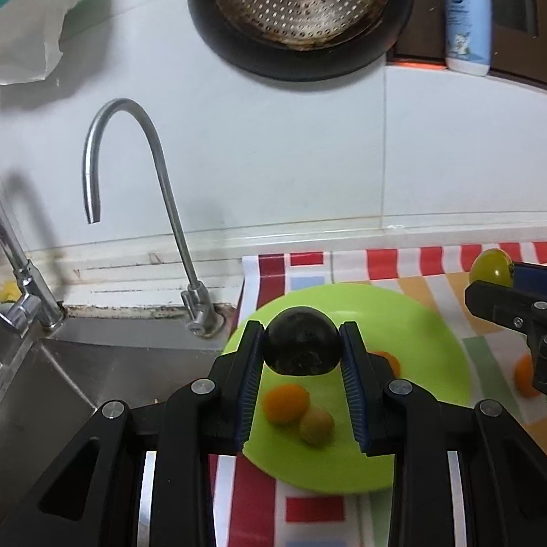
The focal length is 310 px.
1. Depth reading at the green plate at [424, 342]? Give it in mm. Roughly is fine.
about 263 millimeters
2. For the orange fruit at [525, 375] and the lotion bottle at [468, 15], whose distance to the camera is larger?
the lotion bottle
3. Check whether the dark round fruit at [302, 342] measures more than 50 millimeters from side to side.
no
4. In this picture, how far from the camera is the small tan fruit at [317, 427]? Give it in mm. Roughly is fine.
about 193 millimeters
